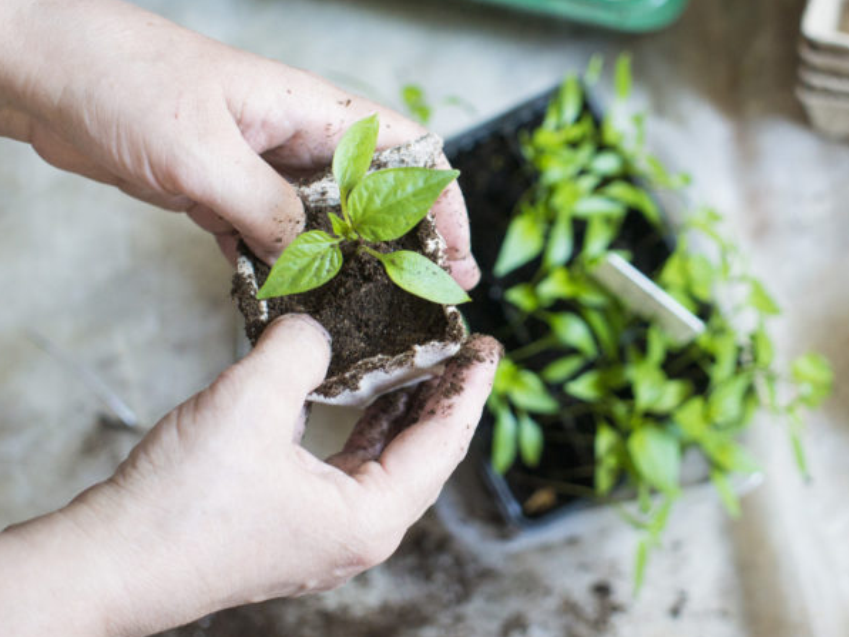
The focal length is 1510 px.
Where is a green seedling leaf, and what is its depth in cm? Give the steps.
Location: (393, 200)
Opposite edges: (352, 221), (456, 171)
Apparent size = sqrt((456 - 352)^2 + (221 - 171)^2) = 115 px
Real size: about 3.2 cm
Depth = focal length * real size / apparent size = 1510 * 3.2 / 115 = 42.0 cm
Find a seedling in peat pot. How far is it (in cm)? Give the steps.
Location: (369, 225)
Opposite edges: (261, 298), (430, 170)
Apparent size = sqrt((430 - 261)^2 + (298 - 170)^2) = 212 px
Real size: about 5.9 cm
Depth = focal length * real size / apparent size = 1510 * 5.9 / 212 = 42.0 cm
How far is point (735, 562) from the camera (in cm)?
64.8
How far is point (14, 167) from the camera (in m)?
0.706
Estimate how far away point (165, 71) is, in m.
0.446
